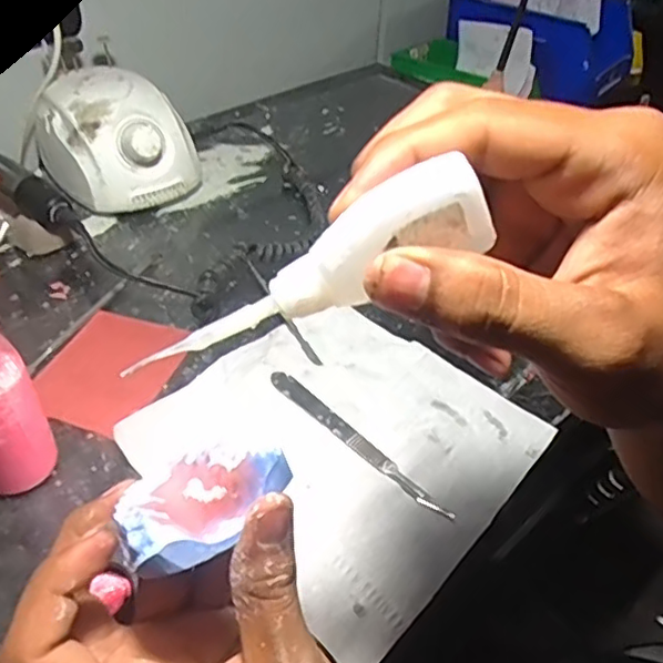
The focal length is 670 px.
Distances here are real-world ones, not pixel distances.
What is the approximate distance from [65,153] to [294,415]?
0.304m

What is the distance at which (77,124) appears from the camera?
1.702ft

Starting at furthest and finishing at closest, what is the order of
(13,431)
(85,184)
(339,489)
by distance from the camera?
(85,184) > (339,489) > (13,431)

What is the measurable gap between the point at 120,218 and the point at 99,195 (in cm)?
2.5

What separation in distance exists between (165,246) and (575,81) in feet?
1.806

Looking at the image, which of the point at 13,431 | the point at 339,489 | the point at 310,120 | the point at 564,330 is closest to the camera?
the point at 564,330

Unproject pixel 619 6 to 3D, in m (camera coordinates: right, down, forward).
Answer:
(0.355, -0.402, 0.821)

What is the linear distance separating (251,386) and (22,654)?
21.3 cm

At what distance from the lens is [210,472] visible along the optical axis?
25.0 centimetres

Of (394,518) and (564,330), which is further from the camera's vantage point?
(394,518)

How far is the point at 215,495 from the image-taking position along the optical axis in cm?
24.5

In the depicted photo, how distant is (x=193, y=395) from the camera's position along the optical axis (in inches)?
15.17

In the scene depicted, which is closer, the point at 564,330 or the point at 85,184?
the point at 564,330

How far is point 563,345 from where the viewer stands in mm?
174

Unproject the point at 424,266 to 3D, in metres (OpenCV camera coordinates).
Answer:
(0.025, -0.017, 0.178)

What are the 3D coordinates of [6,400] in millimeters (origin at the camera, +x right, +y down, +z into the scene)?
(-151, 32, 308)

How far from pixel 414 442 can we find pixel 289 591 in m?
0.171

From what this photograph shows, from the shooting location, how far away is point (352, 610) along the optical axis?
0.309 meters

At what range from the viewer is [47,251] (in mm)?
499

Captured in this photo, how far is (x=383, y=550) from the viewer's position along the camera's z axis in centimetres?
33.1

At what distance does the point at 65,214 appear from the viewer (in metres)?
0.480

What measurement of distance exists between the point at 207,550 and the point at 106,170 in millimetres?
387

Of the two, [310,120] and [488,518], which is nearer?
[488,518]
